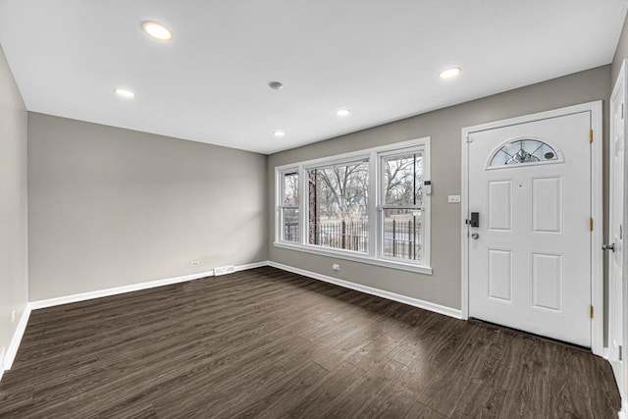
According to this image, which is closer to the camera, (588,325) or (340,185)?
(588,325)

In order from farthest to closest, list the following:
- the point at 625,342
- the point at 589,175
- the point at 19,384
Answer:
the point at 589,175
the point at 19,384
the point at 625,342

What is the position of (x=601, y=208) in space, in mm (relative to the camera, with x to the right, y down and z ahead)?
(2467, -8, 2262)

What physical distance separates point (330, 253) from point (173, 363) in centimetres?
284

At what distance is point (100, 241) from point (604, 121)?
595 centimetres

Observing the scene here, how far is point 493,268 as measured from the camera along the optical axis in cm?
286

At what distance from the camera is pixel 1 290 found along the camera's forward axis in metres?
2.04

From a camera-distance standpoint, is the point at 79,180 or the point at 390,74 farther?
the point at 79,180

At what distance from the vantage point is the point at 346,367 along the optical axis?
7.04 feet

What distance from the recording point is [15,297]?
255 cm

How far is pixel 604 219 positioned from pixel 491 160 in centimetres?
104

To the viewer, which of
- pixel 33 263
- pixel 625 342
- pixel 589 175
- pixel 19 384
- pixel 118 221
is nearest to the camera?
pixel 625 342

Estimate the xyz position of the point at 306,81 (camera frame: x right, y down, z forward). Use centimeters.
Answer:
(-7, -124, 257)

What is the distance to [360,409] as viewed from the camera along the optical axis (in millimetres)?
1696

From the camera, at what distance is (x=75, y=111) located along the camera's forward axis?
11.0 feet

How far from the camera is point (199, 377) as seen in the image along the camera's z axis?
2.03 m

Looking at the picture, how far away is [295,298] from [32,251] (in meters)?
3.41

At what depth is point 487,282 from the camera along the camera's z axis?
290 cm

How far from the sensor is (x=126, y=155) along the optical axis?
4.07 meters

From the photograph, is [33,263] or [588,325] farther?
[33,263]

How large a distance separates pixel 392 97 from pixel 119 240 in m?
4.32

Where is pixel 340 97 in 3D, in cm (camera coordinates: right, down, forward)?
(29, -124, 292)

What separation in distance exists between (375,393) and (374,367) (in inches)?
12.2
